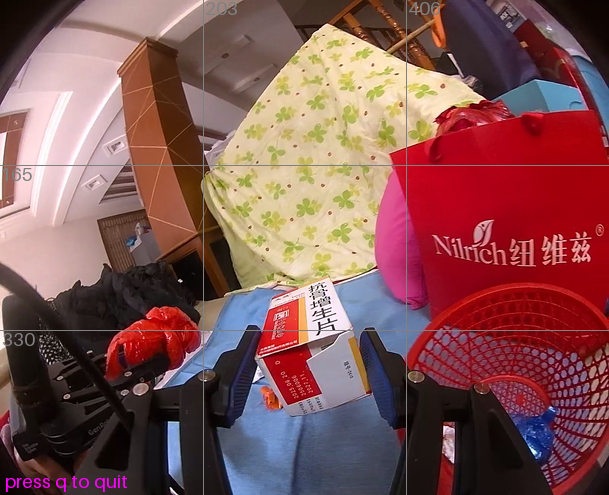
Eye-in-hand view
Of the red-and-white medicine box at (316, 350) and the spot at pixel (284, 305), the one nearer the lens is the red-and-white medicine box at (316, 350).
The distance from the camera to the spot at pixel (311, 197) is 1130 millimetres.
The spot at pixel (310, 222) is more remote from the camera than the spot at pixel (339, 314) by 1039 millimetres.
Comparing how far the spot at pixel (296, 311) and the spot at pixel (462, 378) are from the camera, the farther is the spot at pixel (462, 378).
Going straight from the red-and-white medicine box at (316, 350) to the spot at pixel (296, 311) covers 34 millimetres.
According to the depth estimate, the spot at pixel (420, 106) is 476 millimetres from the camera.
